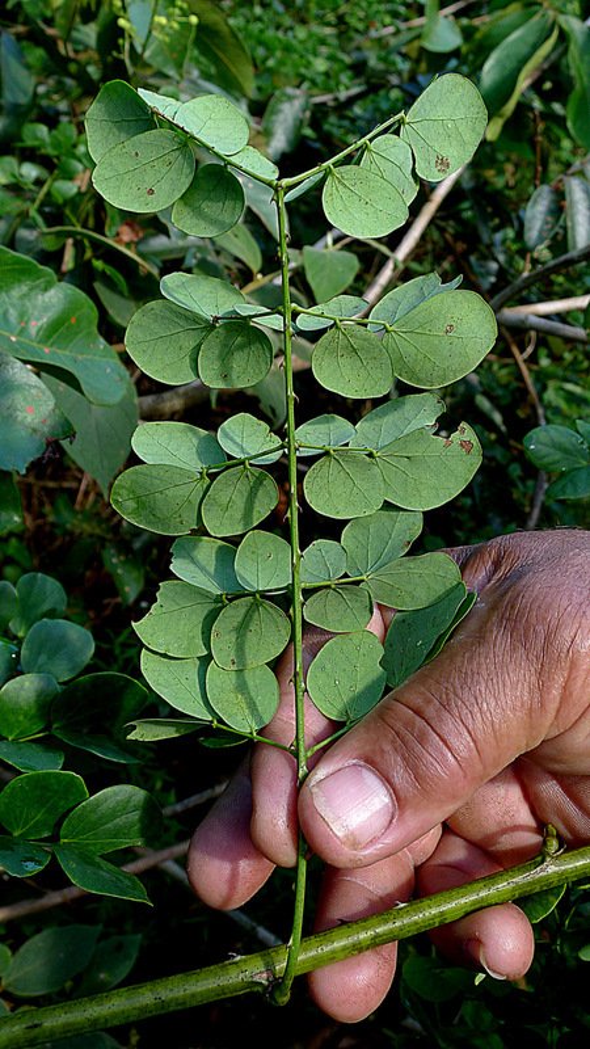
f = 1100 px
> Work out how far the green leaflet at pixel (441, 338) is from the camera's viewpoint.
20.4 cm
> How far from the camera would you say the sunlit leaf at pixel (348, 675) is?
22.7 cm
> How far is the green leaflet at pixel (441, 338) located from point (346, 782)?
9.9 cm
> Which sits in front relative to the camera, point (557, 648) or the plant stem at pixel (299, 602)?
the plant stem at pixel (299, 602)
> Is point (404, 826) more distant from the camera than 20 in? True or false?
false
